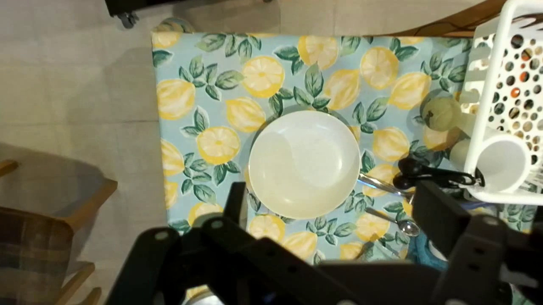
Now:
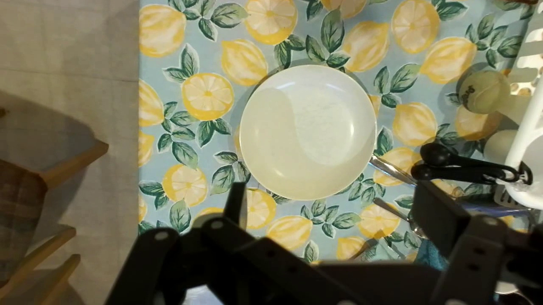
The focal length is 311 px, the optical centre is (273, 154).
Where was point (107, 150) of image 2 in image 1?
[117, 186]
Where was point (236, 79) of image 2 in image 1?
[240, 128]
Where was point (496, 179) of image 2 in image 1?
[458, 184]
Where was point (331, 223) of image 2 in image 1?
[333, 233]
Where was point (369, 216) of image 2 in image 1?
[363, 223]
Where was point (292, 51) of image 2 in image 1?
[284, 100]
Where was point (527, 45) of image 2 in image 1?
[470, 73]
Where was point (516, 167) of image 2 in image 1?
[472, 173]
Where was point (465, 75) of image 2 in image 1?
[425, 101]
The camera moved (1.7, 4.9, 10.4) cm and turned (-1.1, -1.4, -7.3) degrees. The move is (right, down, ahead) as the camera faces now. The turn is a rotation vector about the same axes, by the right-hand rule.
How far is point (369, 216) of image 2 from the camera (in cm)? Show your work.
Match in image 1: (363, 223)
Lens distortion: small
Without the rotation = (363, 223) rotated by (1.1, 1.4, 7.3) degrees = (362, 229)
Shift in y = 229 - 216 = 13 px
Pixels from centre = 229 - 154 = 75 px
Depth = (focal length · move down - pixels from centre · move ahead) / shift = (311 · 4.9 - 75 · 10.4) / 13 = (1523.9 - 780) / 13 = 743.9 / 13 = 57.2 cm
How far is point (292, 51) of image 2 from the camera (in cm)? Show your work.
Match in image 1: (284, 100)
Lens distortion: small
Without the rotation = (284, 100) rotated by (1.1, 1.4, 7.3) degrees = (299, 96)
Shift in y = 96 - 51 = 45 px
Pixels from centre = 96 - 154 = -58 px
Depth = (focal length · move down - pixels from centre · move ahead) / shift = (311 · 4.9 - (-58) · 10.4) / 45 = (1523.9 - (-603.2)) / 45 = 2127.1 / 45 = 47.3 cm
